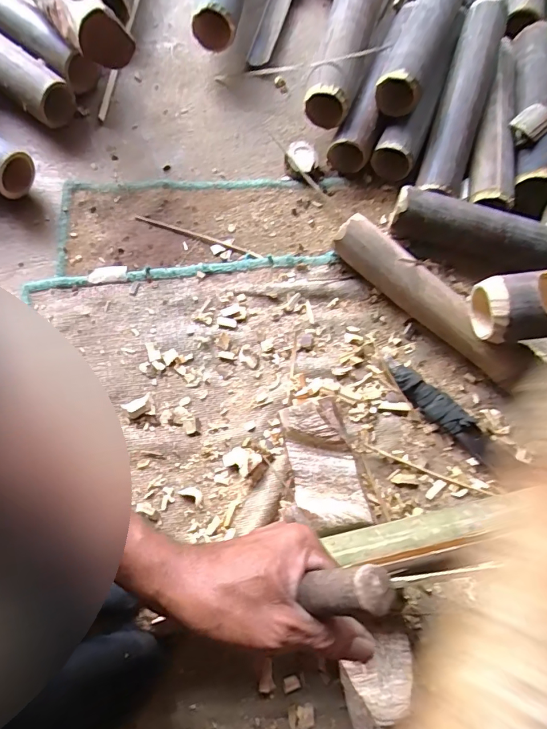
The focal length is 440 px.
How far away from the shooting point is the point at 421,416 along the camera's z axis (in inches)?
21.57

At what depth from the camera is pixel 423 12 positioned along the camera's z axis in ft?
1.949

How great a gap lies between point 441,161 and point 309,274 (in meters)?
0.220

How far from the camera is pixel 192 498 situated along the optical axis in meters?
0.498

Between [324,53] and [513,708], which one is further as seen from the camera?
[324,53]

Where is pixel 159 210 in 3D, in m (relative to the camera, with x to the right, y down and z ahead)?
(-0.154, -0.204, 0.598)

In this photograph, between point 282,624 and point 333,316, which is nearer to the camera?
point 282,624

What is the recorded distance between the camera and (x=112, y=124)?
0.634 meters

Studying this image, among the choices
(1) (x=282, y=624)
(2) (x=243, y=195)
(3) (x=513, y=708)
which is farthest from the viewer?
(2) (x=243, y=195)

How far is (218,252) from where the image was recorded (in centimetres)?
59.4

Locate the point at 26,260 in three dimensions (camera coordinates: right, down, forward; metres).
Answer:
(-0.320, -0.133, 0.563)

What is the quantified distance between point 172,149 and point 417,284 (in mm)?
385

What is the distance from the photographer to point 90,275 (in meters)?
0.557

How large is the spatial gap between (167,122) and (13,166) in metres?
0.224

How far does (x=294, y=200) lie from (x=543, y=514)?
0.555m

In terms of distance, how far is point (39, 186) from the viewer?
594 millimetres

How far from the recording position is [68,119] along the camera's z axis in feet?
2.022

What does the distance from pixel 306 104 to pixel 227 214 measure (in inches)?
6.57

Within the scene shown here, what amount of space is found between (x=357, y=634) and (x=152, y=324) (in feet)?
1.353

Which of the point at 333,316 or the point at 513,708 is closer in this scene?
the point at 513,708

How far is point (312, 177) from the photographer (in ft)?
2.060

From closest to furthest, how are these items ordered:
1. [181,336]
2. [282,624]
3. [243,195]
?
[282,624]
[181,336]
[243,195]

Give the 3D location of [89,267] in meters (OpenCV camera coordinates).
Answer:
(-0.239, -0.124, 0.566)
